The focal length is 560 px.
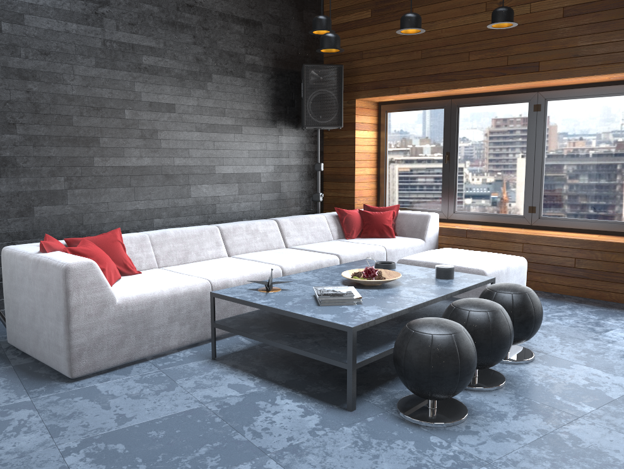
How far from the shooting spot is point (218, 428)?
260 cm

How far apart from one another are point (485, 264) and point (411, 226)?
1.69 metres

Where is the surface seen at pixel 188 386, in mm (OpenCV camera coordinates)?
(-678, 837, 3079)

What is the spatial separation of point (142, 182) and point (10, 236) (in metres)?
1.24

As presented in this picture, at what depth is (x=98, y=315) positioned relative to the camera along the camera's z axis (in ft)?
10.5

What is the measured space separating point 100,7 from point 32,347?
293cm

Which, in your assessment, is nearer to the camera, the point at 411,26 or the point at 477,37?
the point at 411,26

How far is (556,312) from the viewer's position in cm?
459

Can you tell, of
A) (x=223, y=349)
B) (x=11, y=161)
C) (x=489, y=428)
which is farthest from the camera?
(x=11, y=161)

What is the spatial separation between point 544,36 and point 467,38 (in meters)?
0.76

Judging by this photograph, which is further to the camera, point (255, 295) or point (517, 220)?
point (517, 220)

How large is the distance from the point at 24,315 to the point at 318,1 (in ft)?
16.4

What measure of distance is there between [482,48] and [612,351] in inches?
125

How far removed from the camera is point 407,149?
22.1ft

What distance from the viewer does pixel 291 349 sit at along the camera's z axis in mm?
3017

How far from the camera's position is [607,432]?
2.56m

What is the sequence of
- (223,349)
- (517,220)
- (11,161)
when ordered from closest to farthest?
(223,349), (11,161), (517,220)

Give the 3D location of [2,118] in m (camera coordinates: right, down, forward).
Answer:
(-2.36, -0.88, 4.26)

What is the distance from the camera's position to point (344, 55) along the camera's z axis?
6.65 m

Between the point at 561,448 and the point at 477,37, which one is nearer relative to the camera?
the point at 561,448

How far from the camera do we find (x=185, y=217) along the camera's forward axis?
557cm

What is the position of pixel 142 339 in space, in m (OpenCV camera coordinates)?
(-1.04, 0.64, 3.42)

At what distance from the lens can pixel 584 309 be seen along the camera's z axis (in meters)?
4.68
